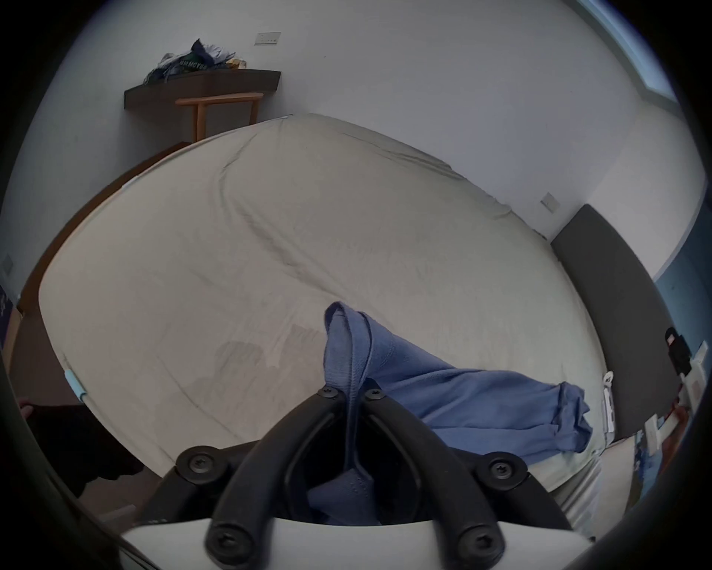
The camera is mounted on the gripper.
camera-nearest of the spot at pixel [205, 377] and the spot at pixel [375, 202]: spot at pixel [205, 377]
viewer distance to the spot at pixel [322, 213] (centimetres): 38.6
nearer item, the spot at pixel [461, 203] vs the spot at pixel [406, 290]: spot at pixel [406, 290]
